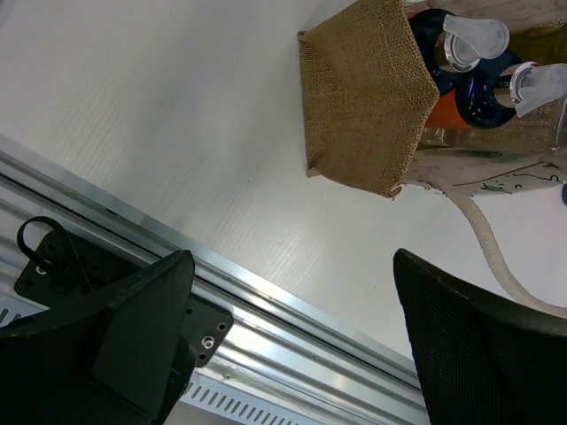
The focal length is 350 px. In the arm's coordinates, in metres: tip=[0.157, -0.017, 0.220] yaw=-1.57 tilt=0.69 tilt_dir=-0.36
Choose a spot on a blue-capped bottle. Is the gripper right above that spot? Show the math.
Blue-capped bottle: pixel (454, 43)
Where the gripper would land: (233, 186)
Offset right in the picture ≈ 0.109 m
Offset up in the picture ≈ 0.102 m
Picture right, in the arm's axes = (cos(yaw), sin(yaw)) = (cos(-1.57), sin(-1.57)) = (0.001, -1.000)
Picture up, in the arm's axes = (-sin(yaw), cos(yaw)) = (1.000, 0.001)
Move = offset right × picture right + offset up × picture up = 0.109 × (0.001, -1.000) + 0.102 × (1.000, 0.001) = (0.102, -0.109) m
Target = tip + move = (0.157, -0.017) + (0.102, -0.109) = (0.259, -0.126) m
Length of the move = √(0.102² + (-0.109)²) = 0.149 m
Lined up (within 0.02 m)? 0.149 ≥ 0.02, so no
